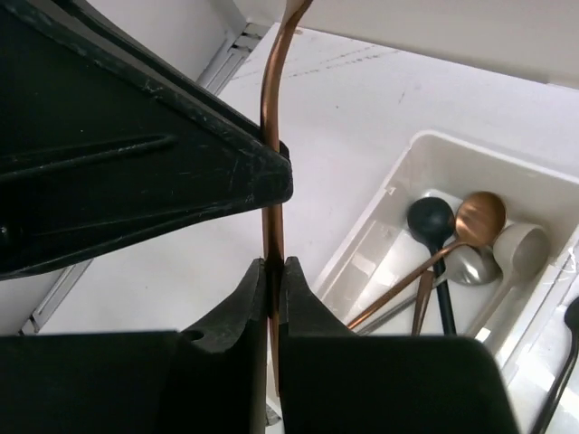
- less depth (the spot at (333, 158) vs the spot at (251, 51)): spot at (333, 158)
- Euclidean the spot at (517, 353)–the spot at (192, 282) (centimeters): 36.8
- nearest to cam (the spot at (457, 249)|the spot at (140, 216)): spot at (140, 216)
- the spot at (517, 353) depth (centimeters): 22.8
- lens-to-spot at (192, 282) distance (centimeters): 47.1
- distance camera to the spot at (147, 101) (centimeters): 8.5
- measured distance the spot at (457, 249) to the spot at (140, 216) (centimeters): 31.3
